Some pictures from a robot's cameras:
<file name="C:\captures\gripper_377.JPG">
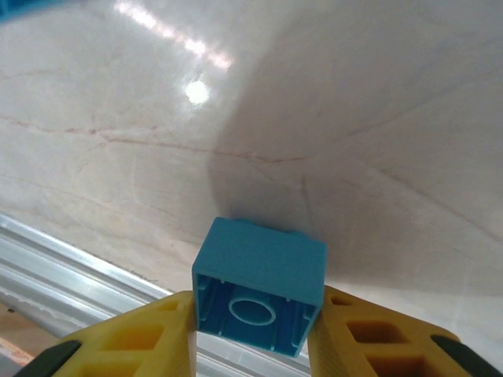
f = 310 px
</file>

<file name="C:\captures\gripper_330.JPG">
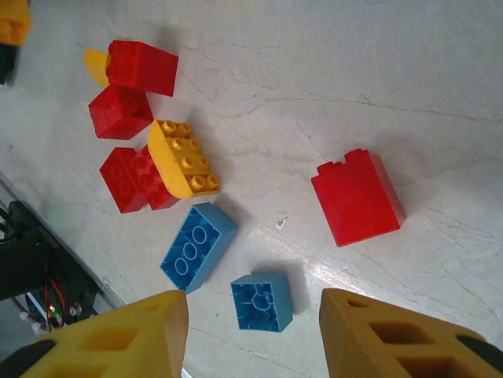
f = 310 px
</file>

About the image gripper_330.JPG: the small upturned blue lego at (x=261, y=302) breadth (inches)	1.5
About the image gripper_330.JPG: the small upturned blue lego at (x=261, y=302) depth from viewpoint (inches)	8.1
